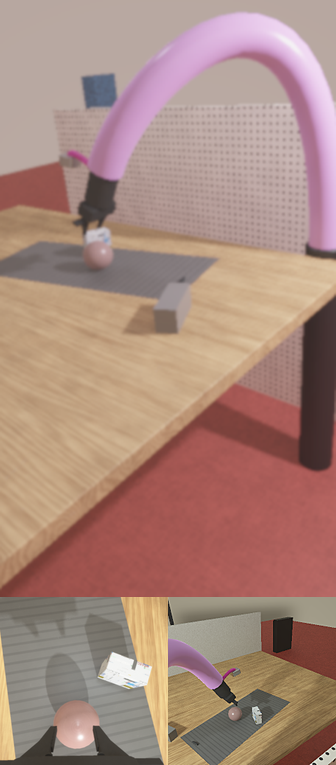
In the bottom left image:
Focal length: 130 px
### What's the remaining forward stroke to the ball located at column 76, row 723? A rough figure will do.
About 2 centimeters.

